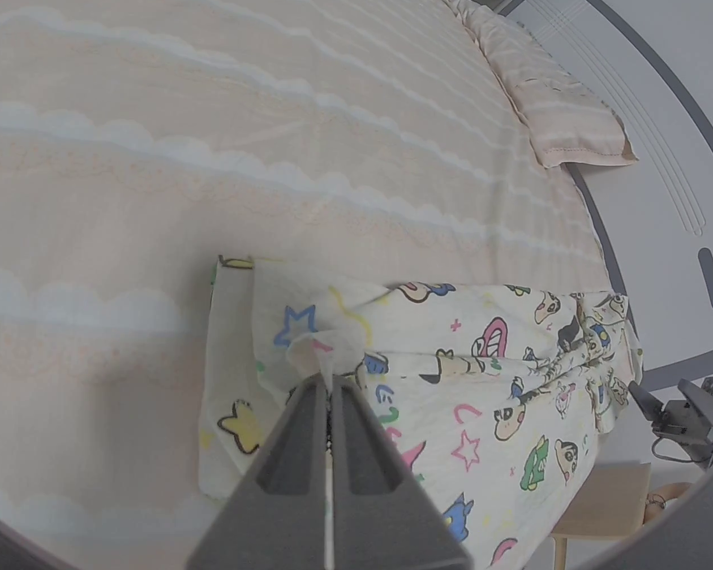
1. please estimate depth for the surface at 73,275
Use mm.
~78 millimeters.
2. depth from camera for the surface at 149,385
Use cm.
~8.9 centimeters.
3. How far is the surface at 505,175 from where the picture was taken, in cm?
~34.6 centimeters.
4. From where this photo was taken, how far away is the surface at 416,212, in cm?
~20.4 centimeters.
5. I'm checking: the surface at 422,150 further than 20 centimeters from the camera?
Yes.
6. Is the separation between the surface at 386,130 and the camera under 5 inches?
No.
